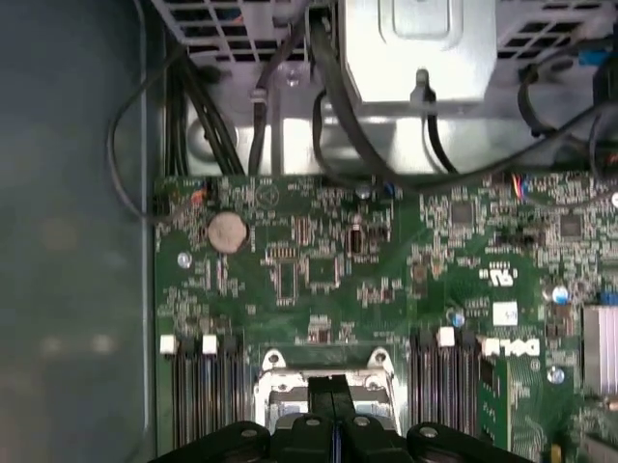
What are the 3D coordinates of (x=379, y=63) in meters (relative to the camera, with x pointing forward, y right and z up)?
(0.121, 0.023, 0.055)

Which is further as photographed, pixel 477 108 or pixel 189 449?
pixel 477 108

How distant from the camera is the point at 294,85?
215 millimetres

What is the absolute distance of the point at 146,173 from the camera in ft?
0.646

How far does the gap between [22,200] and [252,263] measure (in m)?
0.108

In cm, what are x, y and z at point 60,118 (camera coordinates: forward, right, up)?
(13.2, -8.6, 4.1)

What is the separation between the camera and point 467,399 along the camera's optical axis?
197 mm

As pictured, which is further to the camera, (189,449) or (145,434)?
(145,434)

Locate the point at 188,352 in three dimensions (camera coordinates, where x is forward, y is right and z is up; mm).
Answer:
(187, -58, -57)

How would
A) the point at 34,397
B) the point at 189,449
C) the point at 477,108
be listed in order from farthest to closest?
1. the point at 477,108
2. the point at 34,397
3. the point at 189,449

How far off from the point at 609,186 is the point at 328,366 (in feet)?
0.574

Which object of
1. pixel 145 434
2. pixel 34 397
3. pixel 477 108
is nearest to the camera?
pixel 34 397

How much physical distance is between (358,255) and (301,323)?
47 mm

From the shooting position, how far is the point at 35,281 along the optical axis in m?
0.119

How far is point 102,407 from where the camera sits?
0.156 metres

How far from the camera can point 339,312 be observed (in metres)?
0.201

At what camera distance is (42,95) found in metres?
0.124

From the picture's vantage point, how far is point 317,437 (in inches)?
3.81

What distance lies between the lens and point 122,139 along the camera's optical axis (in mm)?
174

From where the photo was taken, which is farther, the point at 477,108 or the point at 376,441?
the point at 477,108

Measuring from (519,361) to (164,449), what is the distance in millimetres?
193

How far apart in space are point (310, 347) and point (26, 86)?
16.1 cm

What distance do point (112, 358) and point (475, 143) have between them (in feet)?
0.700
